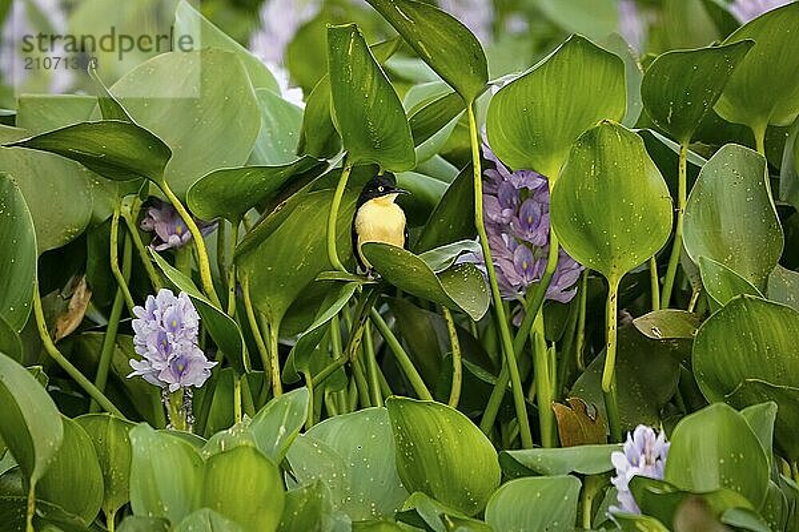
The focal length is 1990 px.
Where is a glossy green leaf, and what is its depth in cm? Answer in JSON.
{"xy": [610, 202], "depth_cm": 171.9}
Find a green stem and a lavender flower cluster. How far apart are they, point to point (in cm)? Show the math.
Green stem: pixel (494, 290), depth ≈ 180.4 cm
Lavender flower cluster: pixel (522, 233), depth ≈ 188.6 cm
Difference in the image plane ≈ 6.1 cm
Depth difference = 188.6 − 180.4 = 8.2 cm
Straight-line distance = √(difference in the image plane² + depth difference²) = √(6.1² + 8.2²) = 10.2 cm
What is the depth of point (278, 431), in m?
1.623
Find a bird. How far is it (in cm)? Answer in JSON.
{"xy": [378, 217], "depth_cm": 186.7}
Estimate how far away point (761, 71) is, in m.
1.884
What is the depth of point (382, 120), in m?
1.768
